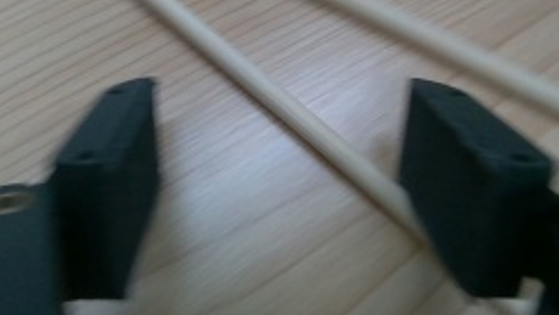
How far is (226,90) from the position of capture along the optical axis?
0.378 ft

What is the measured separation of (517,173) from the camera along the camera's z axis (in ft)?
0.229

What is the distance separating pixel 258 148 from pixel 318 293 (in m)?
0.034

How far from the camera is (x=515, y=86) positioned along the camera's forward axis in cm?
12.2

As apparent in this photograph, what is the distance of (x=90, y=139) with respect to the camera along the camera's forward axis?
7.2cm

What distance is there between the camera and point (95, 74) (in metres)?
0.113

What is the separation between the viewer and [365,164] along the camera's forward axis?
0.112 m

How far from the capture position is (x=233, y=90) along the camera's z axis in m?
0.115

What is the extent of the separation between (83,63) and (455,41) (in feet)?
0.305

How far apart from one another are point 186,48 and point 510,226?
81mm

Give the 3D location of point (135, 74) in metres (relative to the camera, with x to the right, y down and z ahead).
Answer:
(-0.035, -0.020, 0.114)

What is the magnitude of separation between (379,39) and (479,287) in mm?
67

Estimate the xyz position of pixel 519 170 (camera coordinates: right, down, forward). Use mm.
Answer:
(33, 2, 70)

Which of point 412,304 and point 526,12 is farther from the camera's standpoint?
point 526,12

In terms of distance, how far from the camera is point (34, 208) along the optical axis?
0.214ft

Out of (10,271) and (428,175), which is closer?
(10,271)

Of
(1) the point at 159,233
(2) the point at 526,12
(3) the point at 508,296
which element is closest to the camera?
(3) the point at 508,296

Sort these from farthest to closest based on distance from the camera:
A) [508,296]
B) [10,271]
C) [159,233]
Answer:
[159,233] > [508,296] > [10,271]

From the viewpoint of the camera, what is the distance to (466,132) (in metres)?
0.077

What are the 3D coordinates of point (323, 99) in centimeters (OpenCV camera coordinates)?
(1.0, -1.4, 11.7)

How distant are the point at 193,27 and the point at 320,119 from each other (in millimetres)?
40

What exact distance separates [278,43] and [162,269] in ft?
0.198
